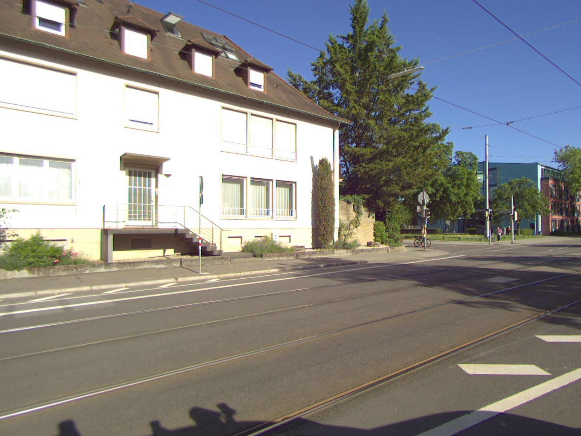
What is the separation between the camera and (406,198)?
38999mm

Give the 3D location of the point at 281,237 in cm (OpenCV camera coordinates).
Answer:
(-49, 99, 1935)

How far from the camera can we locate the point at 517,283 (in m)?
8.90

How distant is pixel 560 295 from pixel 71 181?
15297 millimetres

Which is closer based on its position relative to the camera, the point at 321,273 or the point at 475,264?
the point at 321,273

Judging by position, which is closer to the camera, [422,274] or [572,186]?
[422,274]

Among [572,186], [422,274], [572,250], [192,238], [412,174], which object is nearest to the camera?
[422,274]

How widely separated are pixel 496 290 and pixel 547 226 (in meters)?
74.8

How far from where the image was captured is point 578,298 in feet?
23.0

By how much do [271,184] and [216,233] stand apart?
3.92 m

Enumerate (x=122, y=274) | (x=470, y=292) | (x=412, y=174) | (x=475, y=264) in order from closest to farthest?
(x=470, y=292), (x=122, y=274), (x=475, y=264), (x=412, y=174)

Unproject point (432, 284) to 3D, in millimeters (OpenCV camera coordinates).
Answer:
(3533, 1596, 8845)

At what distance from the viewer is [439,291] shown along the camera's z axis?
7855 millimetres

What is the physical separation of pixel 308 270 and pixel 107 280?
6260 mm

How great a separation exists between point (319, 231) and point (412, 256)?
16.6 feet

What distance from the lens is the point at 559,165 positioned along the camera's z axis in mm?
69007

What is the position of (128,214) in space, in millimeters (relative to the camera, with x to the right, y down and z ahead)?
(-6585, -115, 14680)

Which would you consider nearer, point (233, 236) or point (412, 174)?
point (233, 236)

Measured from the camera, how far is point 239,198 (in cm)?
1824

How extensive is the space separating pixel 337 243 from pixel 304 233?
1.99 meters

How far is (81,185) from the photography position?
13.5m

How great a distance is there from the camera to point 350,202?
2369cm

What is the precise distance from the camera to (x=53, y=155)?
13.0 meters
